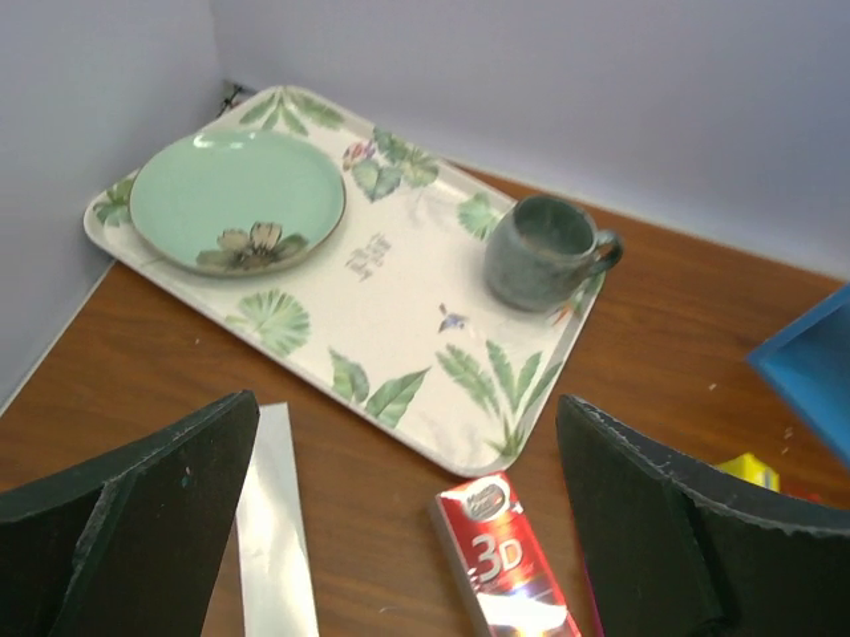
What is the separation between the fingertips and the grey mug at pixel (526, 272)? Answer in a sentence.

The gap between the jaw tips and the grey mug at pixel (526, 272) is about 0.331 m.

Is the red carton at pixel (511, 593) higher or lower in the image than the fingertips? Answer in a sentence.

The red carton at pixel (511, 593) is lower in the image.

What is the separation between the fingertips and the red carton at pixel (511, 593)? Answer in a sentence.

The gap between the jaw tips and the red carton at pixel (511, 593) is about 0.253 m.

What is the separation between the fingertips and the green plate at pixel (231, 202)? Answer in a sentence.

The gap between the jaw tips and the green plate at pixel (231, 202) is about 0.428 m.

